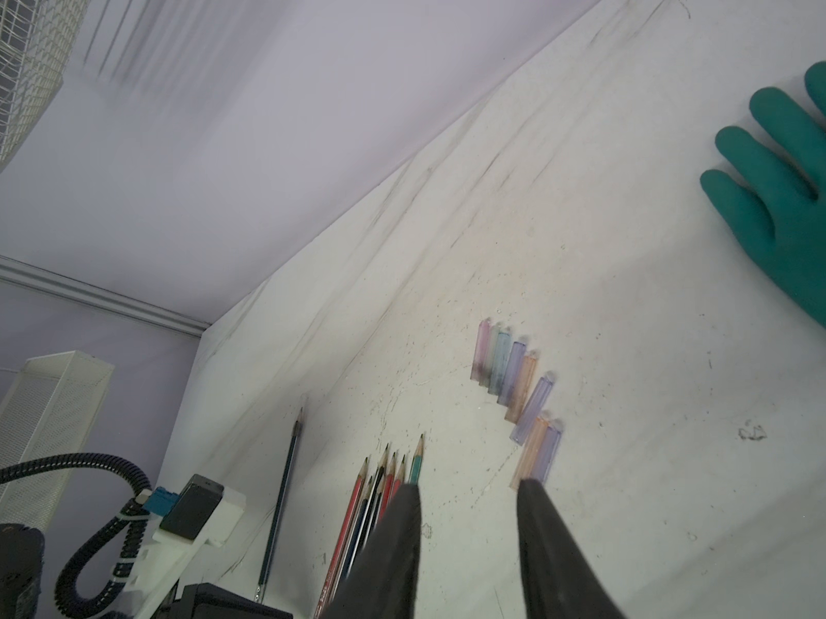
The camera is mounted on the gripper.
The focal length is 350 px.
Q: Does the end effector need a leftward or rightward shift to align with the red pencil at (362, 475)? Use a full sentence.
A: Relative to the gripper, the red pencil at (362, 475) is on the left.
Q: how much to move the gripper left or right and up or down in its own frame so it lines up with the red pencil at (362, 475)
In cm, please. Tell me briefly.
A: Move 9.9cm to the left and 19.7cm down.
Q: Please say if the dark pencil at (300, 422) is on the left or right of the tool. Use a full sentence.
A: To line up with the dark pencil at (300, 422), the gripper must shift left.
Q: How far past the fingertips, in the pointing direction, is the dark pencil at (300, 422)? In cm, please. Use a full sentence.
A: Looking down the gripper's axis, the fingertips are behind the dark pencil at (300, 422) by 25.5cm.
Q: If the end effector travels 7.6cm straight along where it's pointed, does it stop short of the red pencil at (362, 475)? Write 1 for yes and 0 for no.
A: 1
